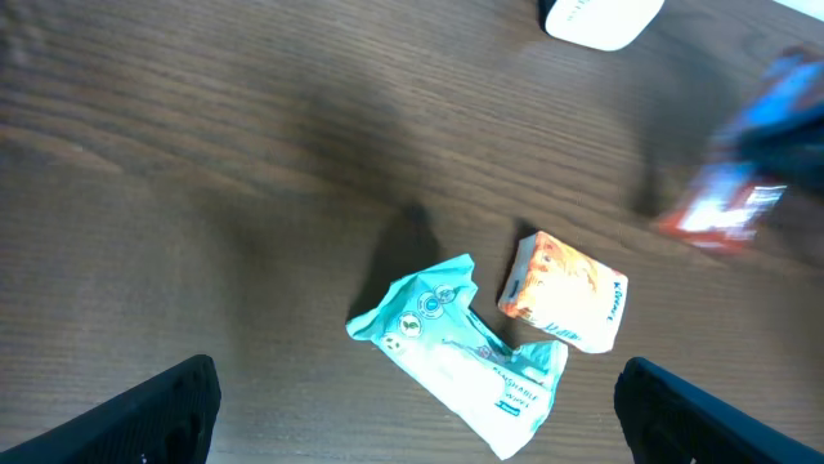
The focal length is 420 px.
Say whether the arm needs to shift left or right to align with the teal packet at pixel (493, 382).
right
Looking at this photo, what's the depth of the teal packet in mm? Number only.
212
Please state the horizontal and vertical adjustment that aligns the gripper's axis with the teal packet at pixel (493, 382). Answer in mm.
40 to the right and 89 down
